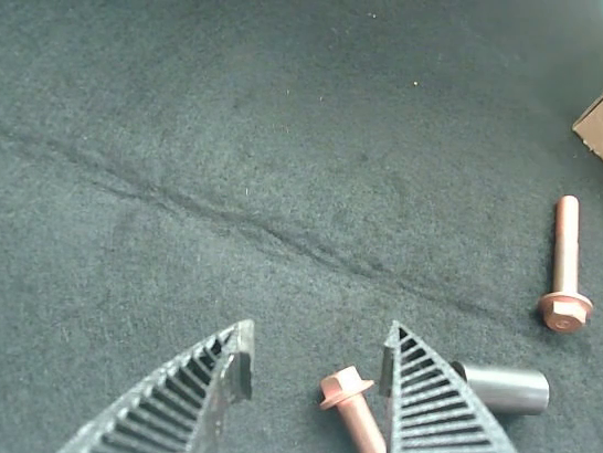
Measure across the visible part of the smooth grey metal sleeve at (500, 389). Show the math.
True span ≈ 1.6 cm
Edge pixels: (497, 412), (503, 368)
Apparent span = √((503 − 497)² + (412 − 368)²) = 44 px
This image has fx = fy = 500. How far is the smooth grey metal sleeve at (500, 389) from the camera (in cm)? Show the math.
Depth = focal length × true span / apparent span = 500 × 1.6 / 44 = 18.2 cm
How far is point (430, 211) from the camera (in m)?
0.237
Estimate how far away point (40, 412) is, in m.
0.164
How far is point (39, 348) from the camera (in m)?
0.173
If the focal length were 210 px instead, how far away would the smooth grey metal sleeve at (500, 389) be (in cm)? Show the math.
Depth = focal length × true span / apparent span = 210 × 1.6 / 44 = 7.6 cm
